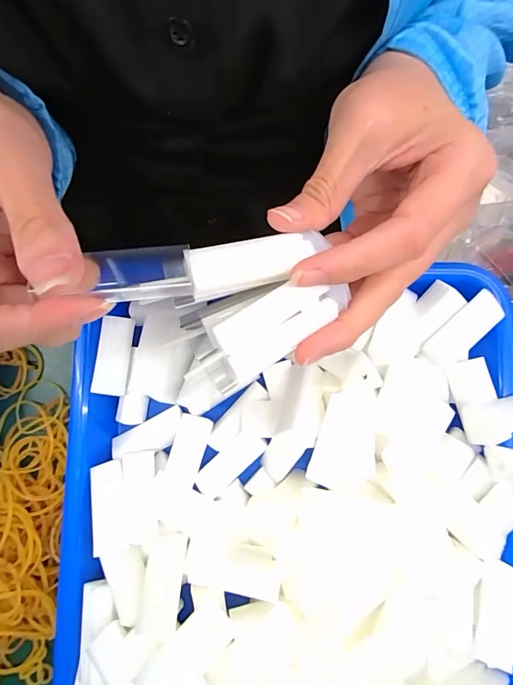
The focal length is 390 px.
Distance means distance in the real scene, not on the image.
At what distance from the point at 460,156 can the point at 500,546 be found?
0.188 meters

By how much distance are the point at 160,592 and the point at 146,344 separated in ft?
0.418

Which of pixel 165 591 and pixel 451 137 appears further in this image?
pixel 165 591

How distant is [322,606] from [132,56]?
26.2 centimetres

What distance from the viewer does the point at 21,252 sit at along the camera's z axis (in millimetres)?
119

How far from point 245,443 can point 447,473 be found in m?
0.110

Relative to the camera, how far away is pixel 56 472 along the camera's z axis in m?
0.238

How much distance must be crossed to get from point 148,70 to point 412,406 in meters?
0.207

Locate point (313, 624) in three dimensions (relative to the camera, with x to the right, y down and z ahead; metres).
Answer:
(0.027, 0.133, 0.182)

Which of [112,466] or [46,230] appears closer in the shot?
[46,230]

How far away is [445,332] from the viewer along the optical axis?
0.219 metres

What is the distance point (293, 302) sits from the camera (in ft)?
0.467

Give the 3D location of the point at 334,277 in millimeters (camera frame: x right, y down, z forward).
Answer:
(27, -22, 131)

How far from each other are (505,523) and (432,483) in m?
0.039

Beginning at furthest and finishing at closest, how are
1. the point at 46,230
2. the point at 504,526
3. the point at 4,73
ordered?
the point at 504,526
the point at 4,73
the point at 46,230

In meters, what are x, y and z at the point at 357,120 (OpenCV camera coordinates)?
(0.037, -0.082, 0.143)

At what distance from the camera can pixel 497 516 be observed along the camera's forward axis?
198 millimetres

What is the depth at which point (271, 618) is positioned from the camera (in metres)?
0.188

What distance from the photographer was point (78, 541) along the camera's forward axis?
0.212m

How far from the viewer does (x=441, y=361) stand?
220 millimetres

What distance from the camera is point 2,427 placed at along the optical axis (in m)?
0.248

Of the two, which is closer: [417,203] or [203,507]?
[417,203]

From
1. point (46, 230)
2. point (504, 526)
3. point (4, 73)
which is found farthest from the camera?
point (504, 526)
